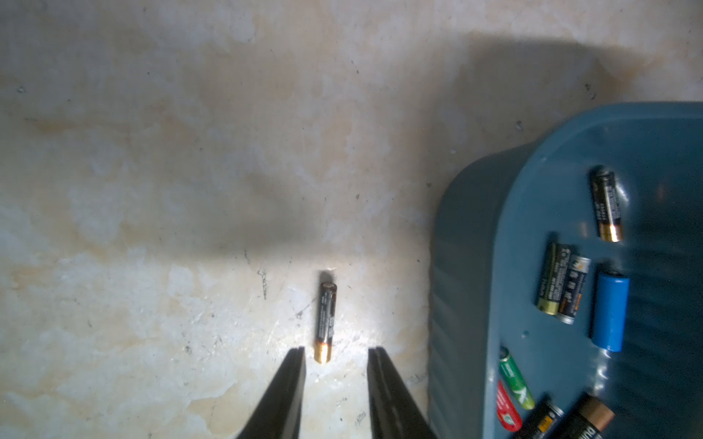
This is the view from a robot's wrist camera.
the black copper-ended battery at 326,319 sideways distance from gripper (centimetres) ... 0.9 left
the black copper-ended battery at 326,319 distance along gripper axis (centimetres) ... 3.8
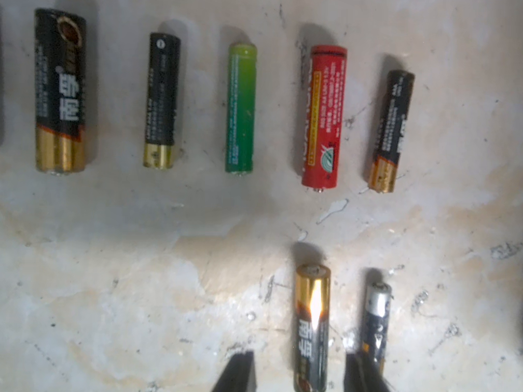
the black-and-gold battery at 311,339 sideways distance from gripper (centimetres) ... 0.1 right
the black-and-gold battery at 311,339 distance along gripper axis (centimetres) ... 3.0
